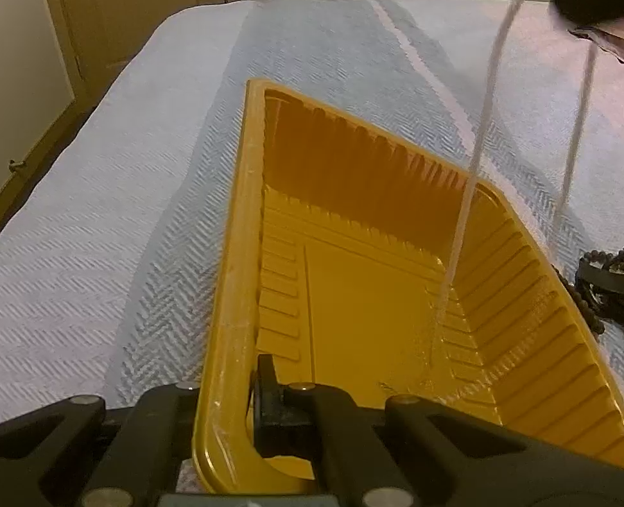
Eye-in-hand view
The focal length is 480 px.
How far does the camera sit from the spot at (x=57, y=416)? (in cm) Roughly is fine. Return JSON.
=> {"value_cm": 8}
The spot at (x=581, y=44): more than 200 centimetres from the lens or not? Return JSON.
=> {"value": false}
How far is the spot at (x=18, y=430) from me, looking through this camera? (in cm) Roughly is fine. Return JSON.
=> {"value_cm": 7}
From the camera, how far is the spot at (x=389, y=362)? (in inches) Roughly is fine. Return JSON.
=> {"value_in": 9}
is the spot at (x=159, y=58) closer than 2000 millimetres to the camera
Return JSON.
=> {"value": true}
